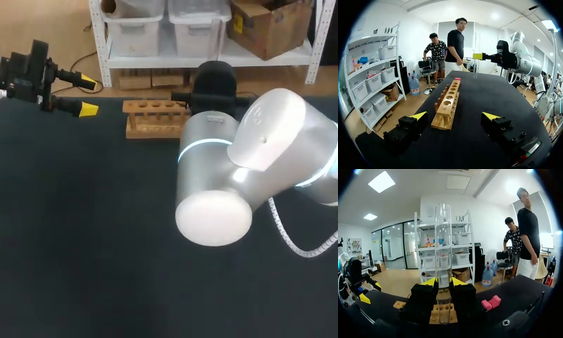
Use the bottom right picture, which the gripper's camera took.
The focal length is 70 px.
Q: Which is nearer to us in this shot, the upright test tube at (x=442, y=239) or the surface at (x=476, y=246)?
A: upright test tube at (x=442, y=239)
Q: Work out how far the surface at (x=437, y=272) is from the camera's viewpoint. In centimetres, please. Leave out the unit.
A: 9.4
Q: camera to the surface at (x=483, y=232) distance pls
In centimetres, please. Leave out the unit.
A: 186.8
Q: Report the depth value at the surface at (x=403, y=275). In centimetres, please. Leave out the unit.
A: 239.2
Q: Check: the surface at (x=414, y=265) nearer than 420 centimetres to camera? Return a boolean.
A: True
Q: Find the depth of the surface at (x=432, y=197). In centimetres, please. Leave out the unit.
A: 174.1
